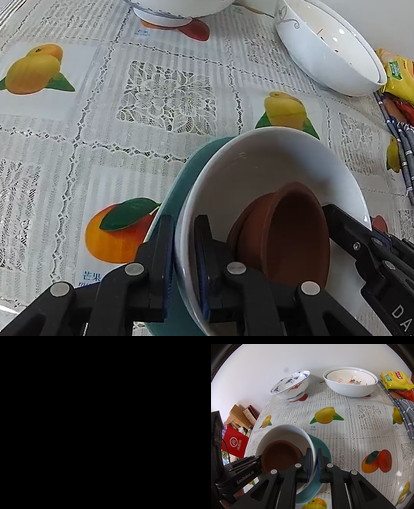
Q1. What's the distance to the table seen at (30, 143) from the camera position? Round it. Reply in plain English.
A1. Roughly 0.14 m.

Q2. How far is the white bowl seen at (269, 163) from me, looking through this camera? Round it. Reply in plain English.
A2. That's 0.13 m.

Q3. Which one is more distant from the lens: the teal plate seen at (182, 174) or point (235, 47)? Reply in plain English.
A3. The farther one is point (235, 47).

Q4. Which object lies further away from the lens, point (47, 133) or point (151, 38)? Reply in plain English.
A4. Point (151, 38) sits farther back.

Q5. What's the depth to the brown dish seen at (288, 237)? Round it. Reply in plain English.
A5. That's 0.13 m.

Q6. Relative to the camera, is point (364, 270) nearer than point (38, 86)? Answer yes or no.
A6. yes

